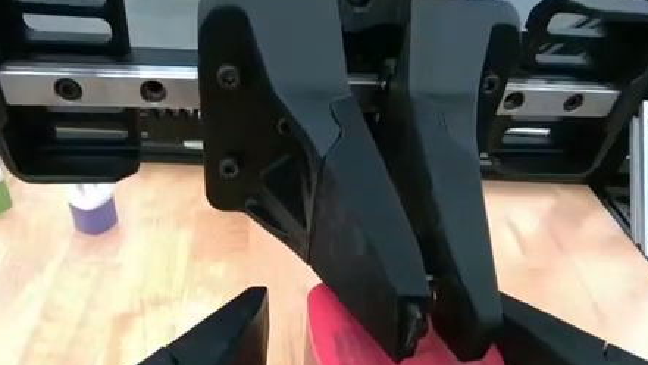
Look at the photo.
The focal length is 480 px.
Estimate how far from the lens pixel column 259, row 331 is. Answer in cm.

9.1 cm

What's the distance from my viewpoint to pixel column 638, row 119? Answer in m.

0.473 m

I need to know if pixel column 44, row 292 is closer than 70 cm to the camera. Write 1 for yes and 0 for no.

1

